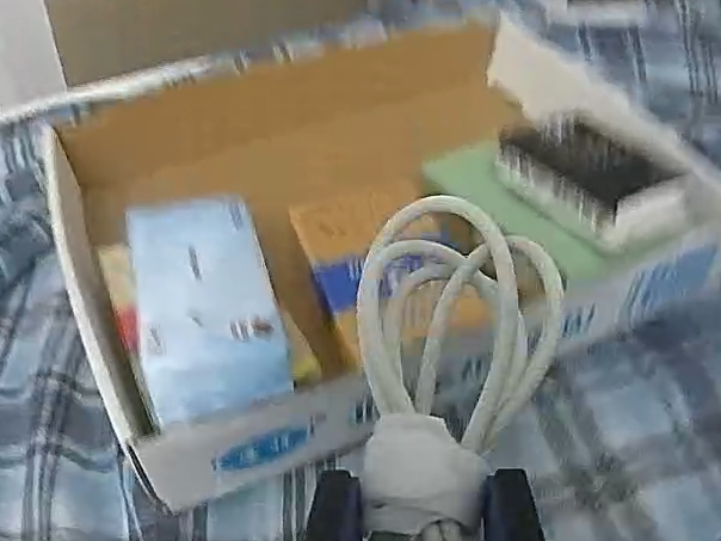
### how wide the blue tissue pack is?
About 40 mm

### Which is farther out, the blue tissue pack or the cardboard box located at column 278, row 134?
The cardboard box

